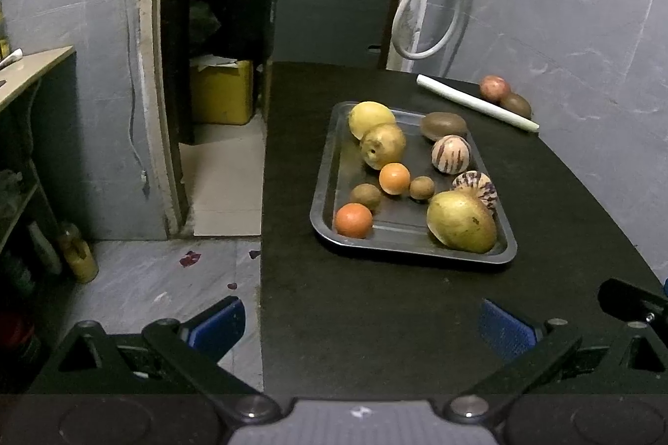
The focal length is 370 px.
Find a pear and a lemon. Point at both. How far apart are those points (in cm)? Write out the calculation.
Pear: pixel (383, 146), depth ~ 39.8 cm
Lemon: pixel (371, 119), depth ~ 44.7 cm
Offset in the image plane ~ 4.5 cm
Depth offset = 44.7 - 39.8 = 4.9 cm
Distance = sqrt(offset in the image plane**2 + depth offset**2) = sqrt(4.5**2 + 4.9**2) = 6.7 cm
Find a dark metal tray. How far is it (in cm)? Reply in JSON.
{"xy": [339, 166], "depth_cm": 43.3}
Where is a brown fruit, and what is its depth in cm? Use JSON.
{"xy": [517, 105], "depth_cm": 63.5}
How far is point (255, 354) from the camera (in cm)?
99.5
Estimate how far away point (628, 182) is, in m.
0.43
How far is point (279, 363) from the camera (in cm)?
23.6
